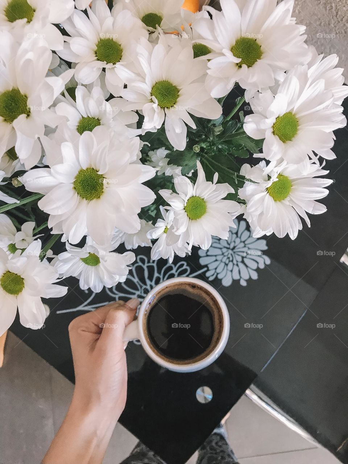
Question: Does the white daisy flower located at (94, 188) surpass 5.3 cm in width?
Answer: Yes

Question: Do you know how wide the white ceramic mug is? (Unit: centimeters) Round it.
Answer: 9 cm

Question: Along the viewing direction, how far away is the white daisy flower located at (94, 188)? (Unit: centimeters) Round it.
Answer: 29 cm

